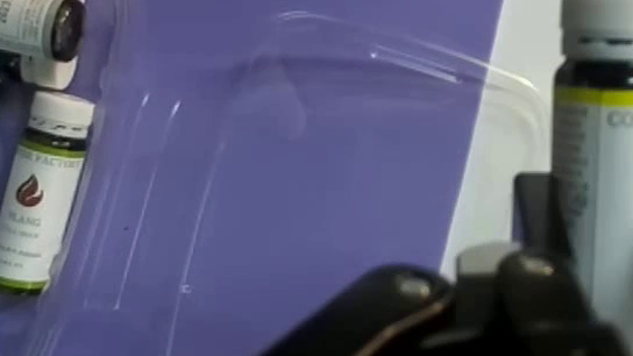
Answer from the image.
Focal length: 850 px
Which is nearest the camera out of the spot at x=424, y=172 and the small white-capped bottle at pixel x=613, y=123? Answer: The small white-capped bottle at pixel x=613, y=123.
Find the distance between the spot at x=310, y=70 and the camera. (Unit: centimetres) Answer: 36.1 cm.
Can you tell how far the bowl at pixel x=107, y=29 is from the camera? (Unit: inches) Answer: Estimated at 14.3 in.
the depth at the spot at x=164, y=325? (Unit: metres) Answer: The camera is 0.378 m from the spot at x=164, y=325.
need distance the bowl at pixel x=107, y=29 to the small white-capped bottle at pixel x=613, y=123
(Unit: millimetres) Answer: I get 260 mm.
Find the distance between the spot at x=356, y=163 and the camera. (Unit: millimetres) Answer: About 366 mm.
